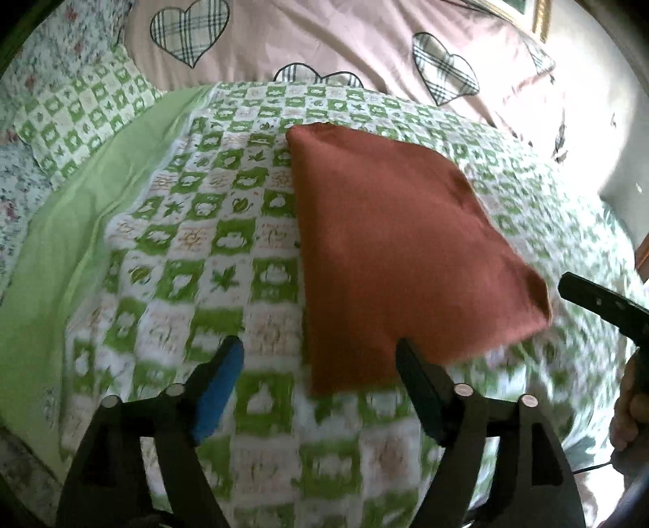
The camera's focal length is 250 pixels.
More than 8 in between the camera and the spot at pixel (222, 138)?
Answer:
yes
Estimate how far from the lens the green-and-white checked bedspread at (194, 227) is. [inches]
Answer:
8.9
Distance of the rust-red cloth at (397, 243) from the lens, in inches?
Answer:
7.4
Tell me how far into the scene the spot at pixel (197, 146) sits, measured from the camera. [inches]
Answer:
12.2
i need the depth for the spot at pixel (346, 133)
[inches]
Answer:
11.8
How far into the scene is the spot at pixel (428, 378), counting from the camera, in inches?
Answer:
3.1
Is the separation between the spot at pixel (468, 457) and the camera under 0.7 in?
Answer:
no
